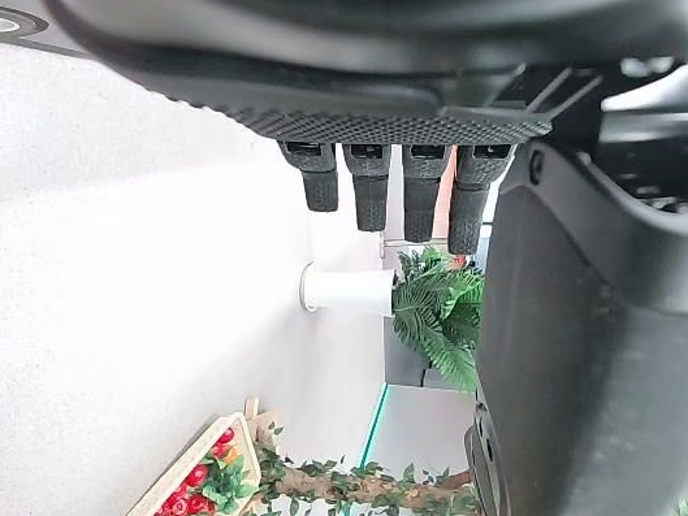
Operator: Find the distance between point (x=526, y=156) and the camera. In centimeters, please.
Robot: ~6.5 cm
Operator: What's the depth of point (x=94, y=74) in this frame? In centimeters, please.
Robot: ~88.3 cm
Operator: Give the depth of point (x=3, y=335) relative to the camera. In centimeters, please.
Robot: ~72.1 cm
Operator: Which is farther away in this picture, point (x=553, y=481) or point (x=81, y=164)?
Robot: Point (x=81, y=164)
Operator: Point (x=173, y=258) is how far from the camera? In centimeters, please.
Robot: ~110.7 cm
